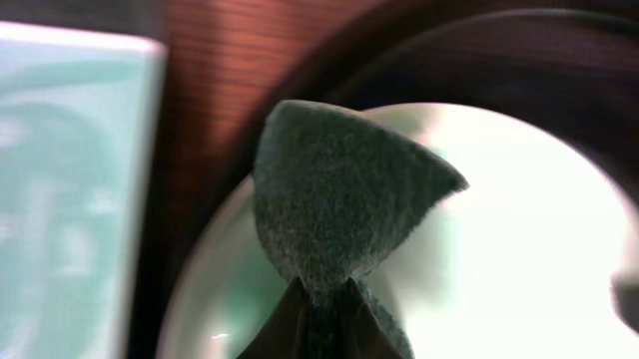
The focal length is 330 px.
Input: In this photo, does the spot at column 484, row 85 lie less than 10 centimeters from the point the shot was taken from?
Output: No.
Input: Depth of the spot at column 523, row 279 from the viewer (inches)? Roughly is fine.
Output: ~5 inches.
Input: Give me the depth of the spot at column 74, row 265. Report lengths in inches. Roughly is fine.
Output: ~5 inches.
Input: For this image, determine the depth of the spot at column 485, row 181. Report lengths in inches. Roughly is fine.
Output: ~6 inches.
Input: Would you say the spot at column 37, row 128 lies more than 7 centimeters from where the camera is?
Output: Yes.
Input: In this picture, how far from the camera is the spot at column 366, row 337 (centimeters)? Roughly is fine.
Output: ~6 centimeters.
